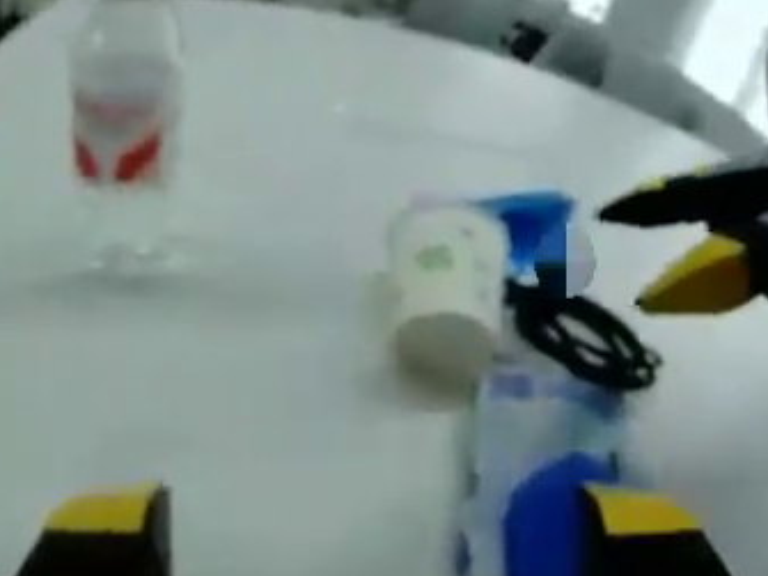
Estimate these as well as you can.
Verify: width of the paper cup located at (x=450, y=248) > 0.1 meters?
No.

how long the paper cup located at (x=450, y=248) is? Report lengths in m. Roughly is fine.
0.10 meters.

